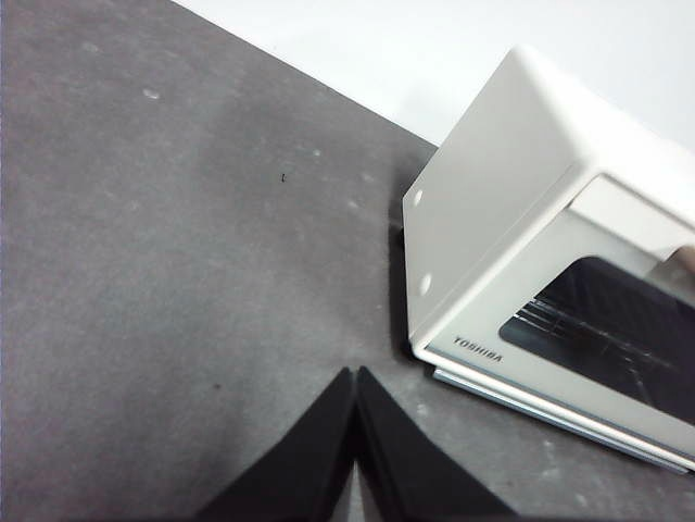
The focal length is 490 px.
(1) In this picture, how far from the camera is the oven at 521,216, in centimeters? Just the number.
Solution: 29.4
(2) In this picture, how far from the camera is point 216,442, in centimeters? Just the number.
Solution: 27.2
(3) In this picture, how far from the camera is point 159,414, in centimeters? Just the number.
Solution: 26.6
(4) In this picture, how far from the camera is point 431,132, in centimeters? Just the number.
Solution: 75.6
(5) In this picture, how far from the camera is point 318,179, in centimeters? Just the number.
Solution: 52.1
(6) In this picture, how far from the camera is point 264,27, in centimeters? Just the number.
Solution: 66.5
